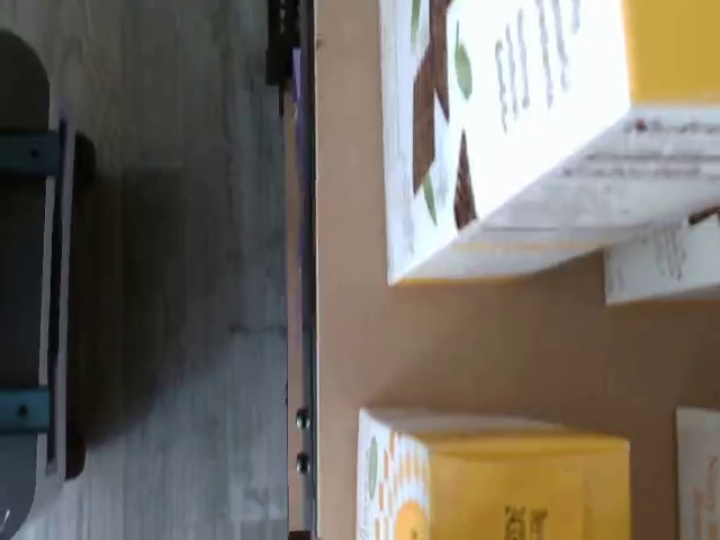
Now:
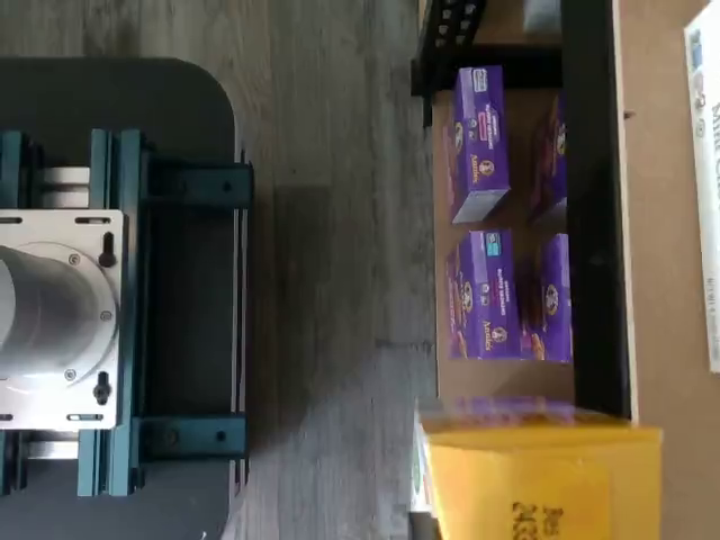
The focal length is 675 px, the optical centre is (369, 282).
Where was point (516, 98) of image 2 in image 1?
hidden
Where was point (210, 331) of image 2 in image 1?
[19, 303]
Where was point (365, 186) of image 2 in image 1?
[219, 171]
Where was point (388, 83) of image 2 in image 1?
[244, 70]
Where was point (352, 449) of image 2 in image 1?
[203, 436]
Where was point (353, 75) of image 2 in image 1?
[208, 61]
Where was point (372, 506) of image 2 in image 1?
[223, 493]
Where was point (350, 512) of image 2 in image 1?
[199, 500]
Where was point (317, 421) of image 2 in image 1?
[166, 408]
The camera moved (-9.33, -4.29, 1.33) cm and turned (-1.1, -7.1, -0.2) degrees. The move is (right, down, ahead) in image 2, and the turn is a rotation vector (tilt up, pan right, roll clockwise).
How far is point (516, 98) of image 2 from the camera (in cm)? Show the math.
Match in image 1: hidden, so can't triangulate
Depth by eye ≈ 100.2 cm
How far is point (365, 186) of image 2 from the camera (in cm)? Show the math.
Match in image 1: (219, 171)
Lens distortion: small
With the camera's turn undone = (219, 171) rotated by (1.1, 7.1, 0.2) degrees = (305, 160)
Shift in x = 305 − 365 = -60 px
Pixels from centre = 305 − 369 = -64 px
Depth = (focal length × move right − pixels from centre × move ahead) ÷ shift = (675 × (-9.33) − (-64) × 1.33) ÷ (-60) = (-6297.75 − (-85.12)) ÷ (-60) = -6212.63 ÷ (-60) = 103.5 cm
